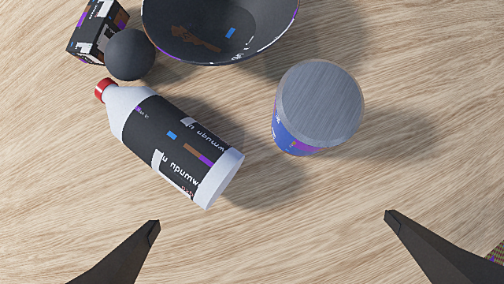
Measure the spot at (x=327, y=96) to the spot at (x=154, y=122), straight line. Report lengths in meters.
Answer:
0.158 m
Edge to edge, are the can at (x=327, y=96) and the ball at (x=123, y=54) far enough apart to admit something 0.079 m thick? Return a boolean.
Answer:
True
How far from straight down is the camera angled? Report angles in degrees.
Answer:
7 deg
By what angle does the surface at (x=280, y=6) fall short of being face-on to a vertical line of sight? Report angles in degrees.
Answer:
56 deg
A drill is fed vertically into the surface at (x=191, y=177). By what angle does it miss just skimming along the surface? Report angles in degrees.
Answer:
72 deg
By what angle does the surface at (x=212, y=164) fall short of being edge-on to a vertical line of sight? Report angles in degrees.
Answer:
71 deg
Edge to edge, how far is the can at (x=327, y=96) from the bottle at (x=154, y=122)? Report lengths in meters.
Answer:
0.036 m
